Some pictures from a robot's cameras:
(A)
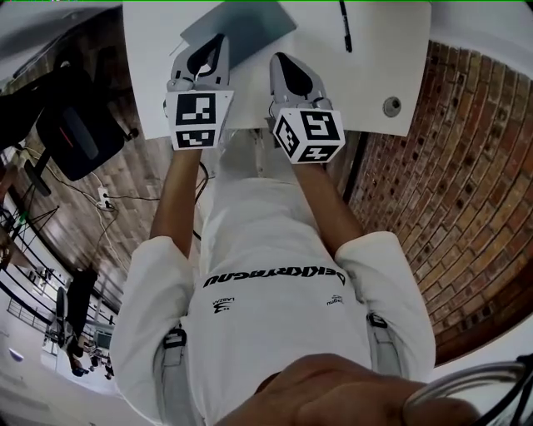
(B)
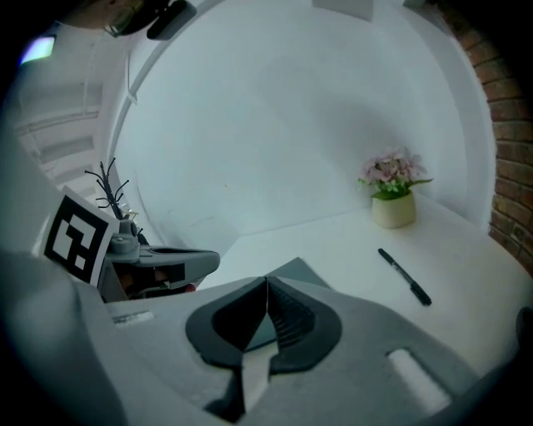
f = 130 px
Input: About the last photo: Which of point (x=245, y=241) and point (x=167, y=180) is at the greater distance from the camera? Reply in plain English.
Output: Point (x=167, y=180) is farther.
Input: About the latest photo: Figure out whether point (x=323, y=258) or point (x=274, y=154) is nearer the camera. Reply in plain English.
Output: Looks like point (x=323, y=258).
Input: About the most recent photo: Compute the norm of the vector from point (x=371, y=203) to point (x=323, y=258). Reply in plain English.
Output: roughly 309 mm
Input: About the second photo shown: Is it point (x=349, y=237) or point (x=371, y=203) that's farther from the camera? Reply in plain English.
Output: The more distant is point (x=371, y=203).
